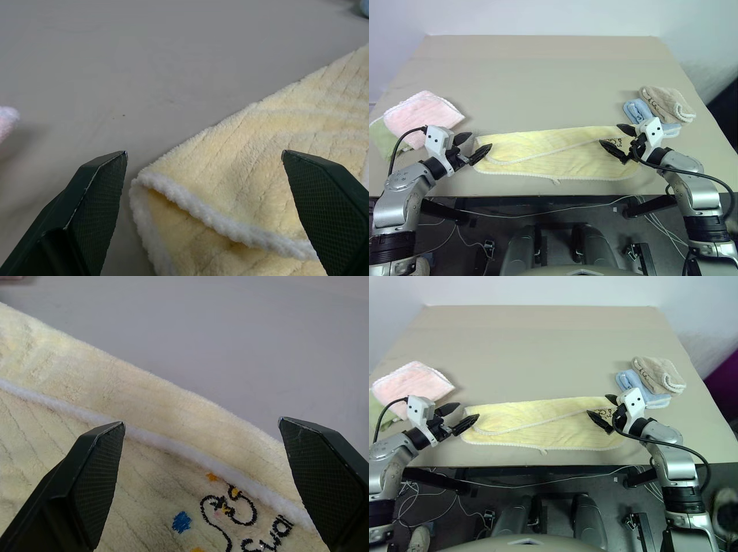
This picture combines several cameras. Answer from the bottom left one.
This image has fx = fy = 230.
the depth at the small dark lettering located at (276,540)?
Looks like 110 millimetres.
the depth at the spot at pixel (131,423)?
Looks like 144 millimetres.
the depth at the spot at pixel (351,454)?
Looks like 65 millimetres.
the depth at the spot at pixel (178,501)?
Looks like 121 millimetres.
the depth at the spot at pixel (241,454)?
Looks like 129 millimetres.
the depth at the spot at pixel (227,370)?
Looks like 196 millimetres.
